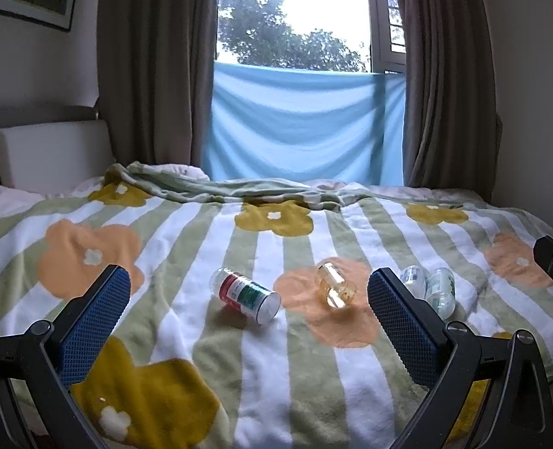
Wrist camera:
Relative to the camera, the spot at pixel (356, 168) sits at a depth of 1.5 m.
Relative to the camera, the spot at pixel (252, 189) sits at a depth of 1.0 m.
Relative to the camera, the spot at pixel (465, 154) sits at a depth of 1.3 m.
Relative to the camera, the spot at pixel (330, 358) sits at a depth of 0.4 m.
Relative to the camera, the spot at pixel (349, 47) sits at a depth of 1.3 m.
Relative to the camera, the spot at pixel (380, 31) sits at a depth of 1.2 m.
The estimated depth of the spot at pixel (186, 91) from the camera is 1.1 m.
